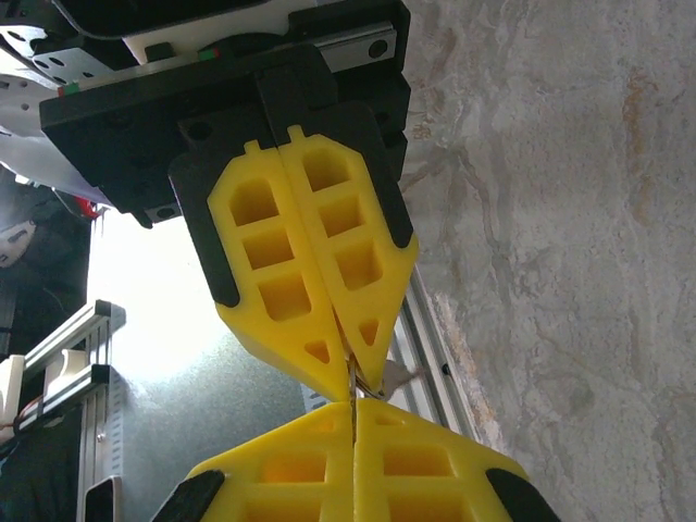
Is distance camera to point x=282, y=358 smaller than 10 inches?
yes
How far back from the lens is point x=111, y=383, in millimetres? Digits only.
661
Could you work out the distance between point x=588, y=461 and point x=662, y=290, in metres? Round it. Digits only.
0.12
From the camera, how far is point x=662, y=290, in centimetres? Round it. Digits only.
27
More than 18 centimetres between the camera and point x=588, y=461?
yes
